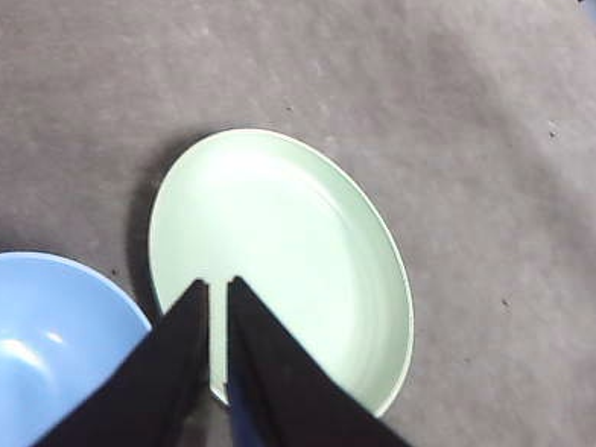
[INFO] the blue bowl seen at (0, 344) alignment move from the gripper axis: left 108 mm and down 144 mm
[INFO] measured fingertip distance to the green plate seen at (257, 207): 349 mm
[INFO] end effector to the blue bowl axial: 176 mm
